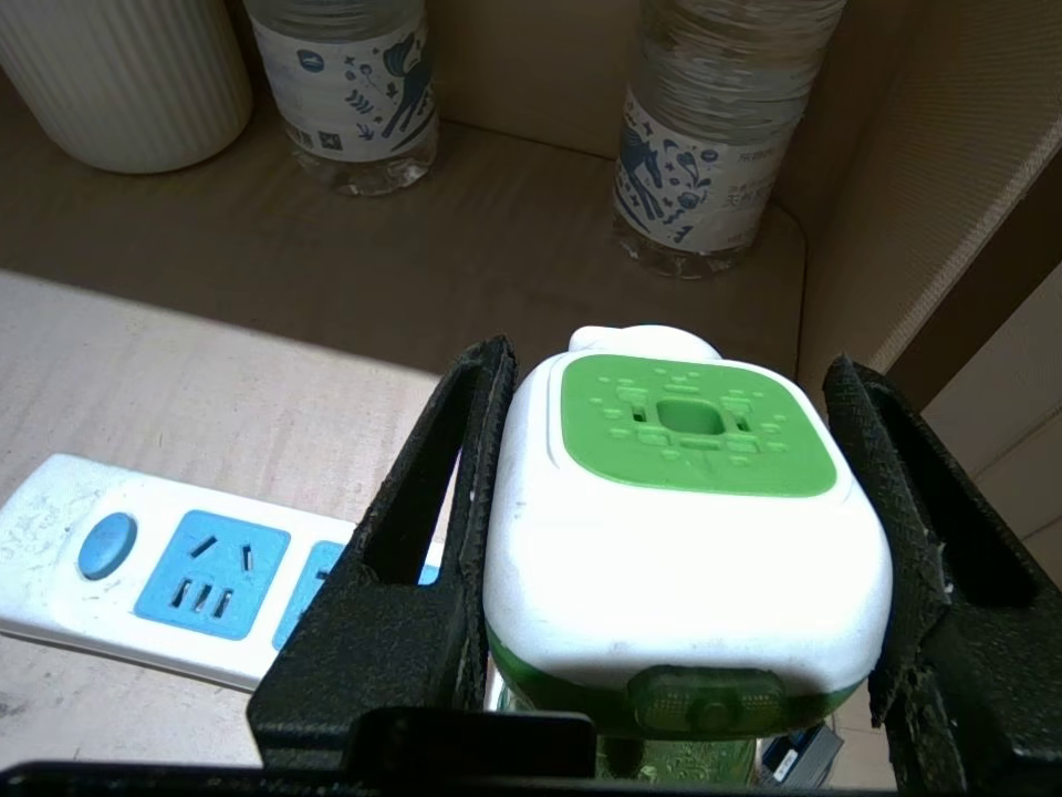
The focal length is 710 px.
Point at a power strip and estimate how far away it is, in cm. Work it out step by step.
Position in the image: (144, 568)
Edges: (130, 659), (172, 482)
Apparent size = sqrt((172 - 130)^2 + (659 - 482)^2) = 182 px
True size: about 5.3 cm
Depth = focal length * true size / apparent size = 710 * 5.3 / 182 = 20.7 cm
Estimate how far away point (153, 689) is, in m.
0.216
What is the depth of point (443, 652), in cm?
6.6
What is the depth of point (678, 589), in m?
0.071
